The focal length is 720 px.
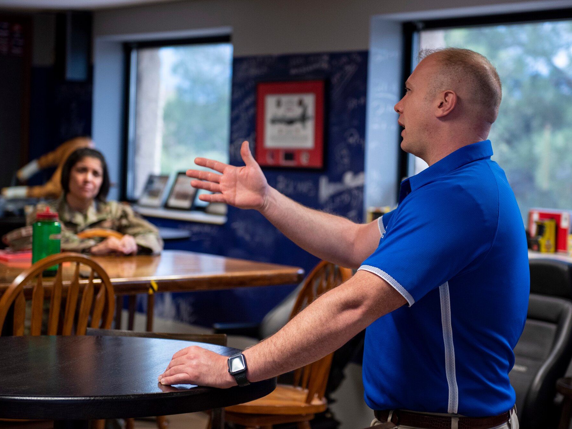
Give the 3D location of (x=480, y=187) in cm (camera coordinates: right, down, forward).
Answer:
(39, -5, 143)

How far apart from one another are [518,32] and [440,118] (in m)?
3.04

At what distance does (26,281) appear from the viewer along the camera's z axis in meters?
2.21

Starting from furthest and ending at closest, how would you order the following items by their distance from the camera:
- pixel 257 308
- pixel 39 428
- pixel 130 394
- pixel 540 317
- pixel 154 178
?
pixel 154 178 > pixel 257 308 > pixel 540 317 > pixel 39 428 > pixel 130 394

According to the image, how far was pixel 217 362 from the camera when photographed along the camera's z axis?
1411mm

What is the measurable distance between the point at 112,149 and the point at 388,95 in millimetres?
2928

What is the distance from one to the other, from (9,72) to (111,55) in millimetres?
992

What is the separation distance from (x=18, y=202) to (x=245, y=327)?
96.5 inches

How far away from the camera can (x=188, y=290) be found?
2.84 metres

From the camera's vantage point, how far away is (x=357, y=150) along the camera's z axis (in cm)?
458

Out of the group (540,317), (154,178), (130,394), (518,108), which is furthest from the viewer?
(154,178)

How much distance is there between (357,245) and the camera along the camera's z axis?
192 centimetres

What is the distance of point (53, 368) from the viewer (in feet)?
4.94

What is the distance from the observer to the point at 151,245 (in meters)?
3.35

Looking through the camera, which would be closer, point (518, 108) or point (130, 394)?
point (130, 394)

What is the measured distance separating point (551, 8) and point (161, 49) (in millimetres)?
3428

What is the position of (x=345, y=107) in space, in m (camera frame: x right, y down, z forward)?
(0.38, -0.69, 4.64)

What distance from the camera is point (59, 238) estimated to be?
8.77 ft

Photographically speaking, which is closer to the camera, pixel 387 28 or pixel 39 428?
pixel 39 428

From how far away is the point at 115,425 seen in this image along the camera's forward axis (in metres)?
3.04

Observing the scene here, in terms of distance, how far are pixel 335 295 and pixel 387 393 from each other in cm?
32

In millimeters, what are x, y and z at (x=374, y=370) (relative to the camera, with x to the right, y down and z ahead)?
(194, 343, 1574)

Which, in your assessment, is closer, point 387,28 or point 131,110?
point 387,28
